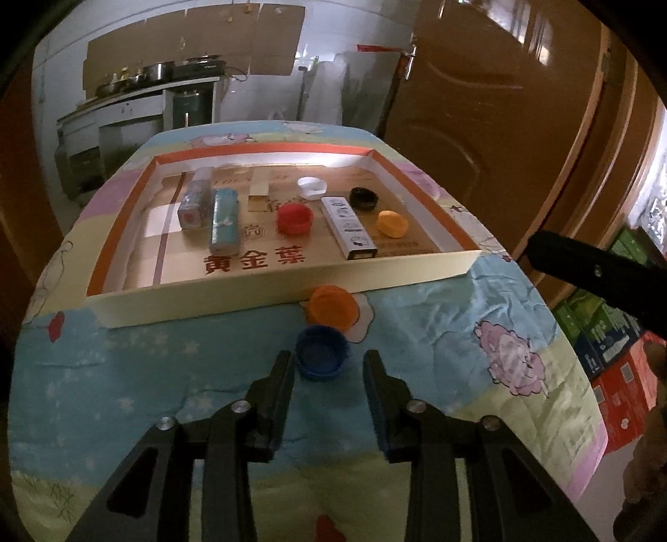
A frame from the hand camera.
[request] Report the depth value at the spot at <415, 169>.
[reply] 41.3 centimeters
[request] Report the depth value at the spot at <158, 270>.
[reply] 15.8 centimeters
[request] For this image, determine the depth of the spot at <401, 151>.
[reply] 91.5 centimeters
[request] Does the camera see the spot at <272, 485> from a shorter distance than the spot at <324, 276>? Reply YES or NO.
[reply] YES
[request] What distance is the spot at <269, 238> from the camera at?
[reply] 20.1 centimeters
